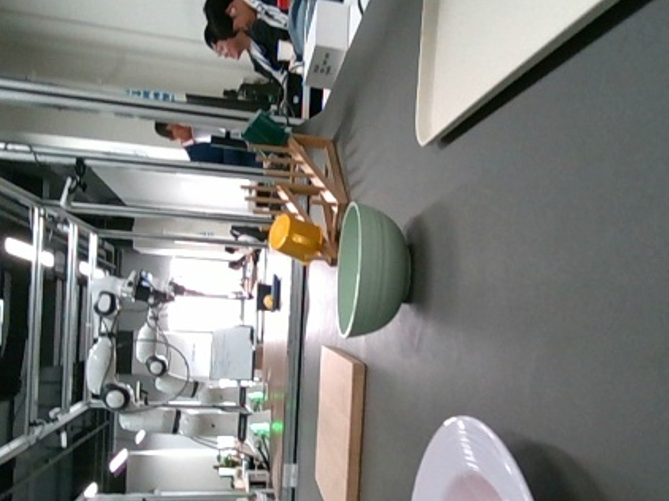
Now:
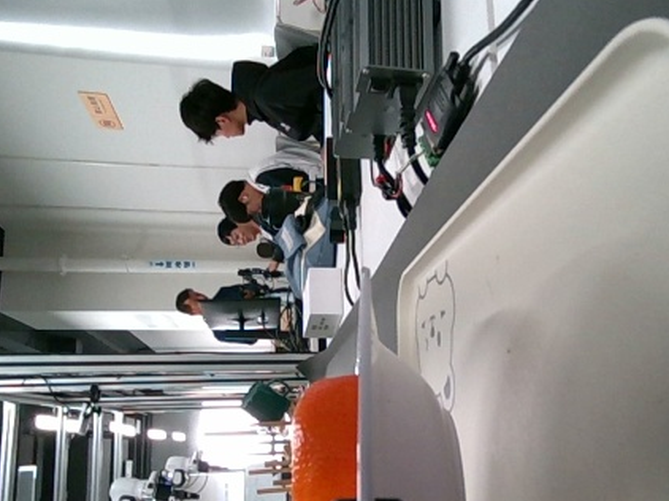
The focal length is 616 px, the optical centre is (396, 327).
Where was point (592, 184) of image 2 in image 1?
out of view
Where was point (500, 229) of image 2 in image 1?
out of view
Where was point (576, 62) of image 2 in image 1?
out of view
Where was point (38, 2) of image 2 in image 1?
out of view
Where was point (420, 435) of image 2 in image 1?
out of view
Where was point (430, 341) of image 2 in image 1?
out of view
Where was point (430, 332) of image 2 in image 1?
out of view
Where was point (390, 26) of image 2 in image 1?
out of view
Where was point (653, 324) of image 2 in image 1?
out of view
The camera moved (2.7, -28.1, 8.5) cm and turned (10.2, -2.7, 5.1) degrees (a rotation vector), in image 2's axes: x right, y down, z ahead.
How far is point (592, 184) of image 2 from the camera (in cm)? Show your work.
Match in image 1: out of view, so can't triangulate
Depth ~ 21.6 cm
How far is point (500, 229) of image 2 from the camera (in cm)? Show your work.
Match in image 1: out of view, so can't triangulate
Depth ~ 30.5 cm
